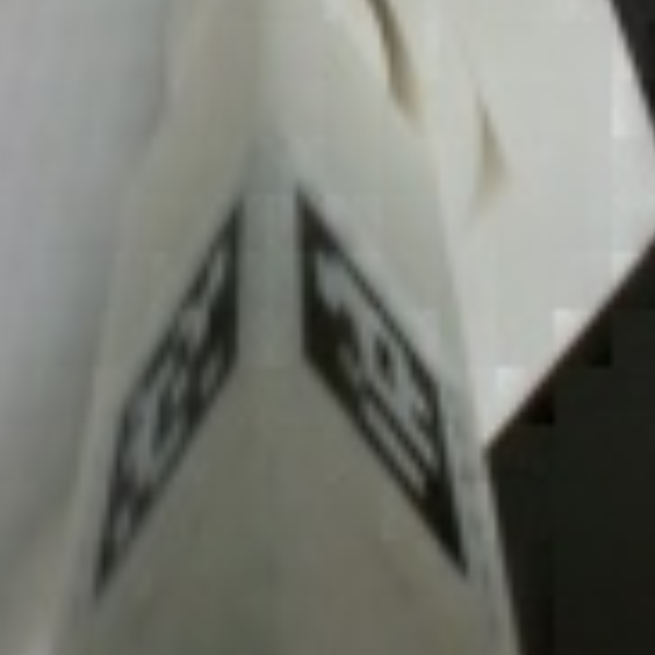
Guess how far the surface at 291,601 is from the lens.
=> ~7.7 centimeters
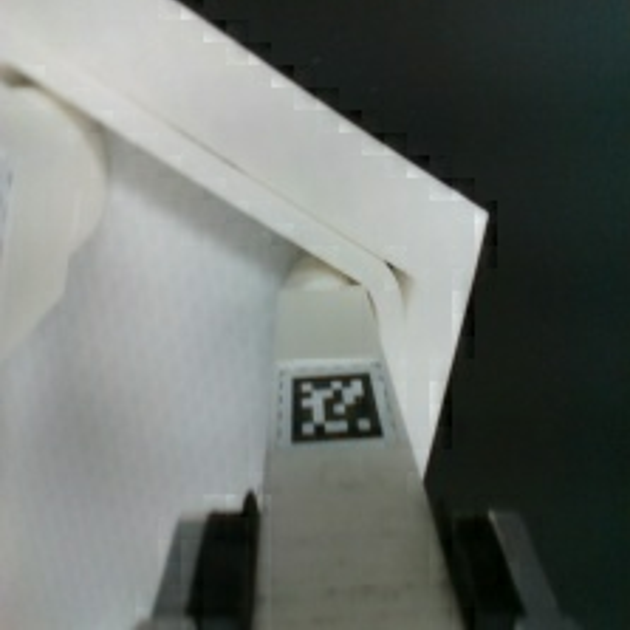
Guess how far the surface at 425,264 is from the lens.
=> ~15.8 centimeters
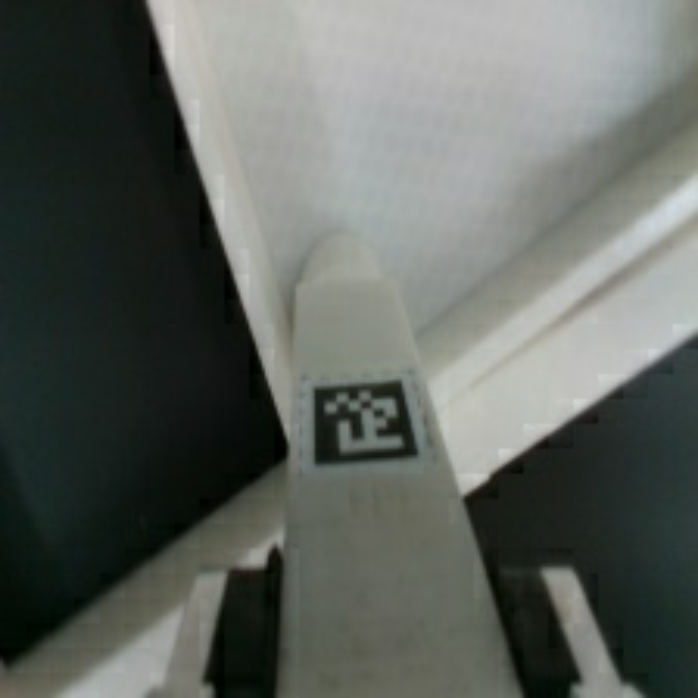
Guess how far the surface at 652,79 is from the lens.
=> ~17.8 centimeters
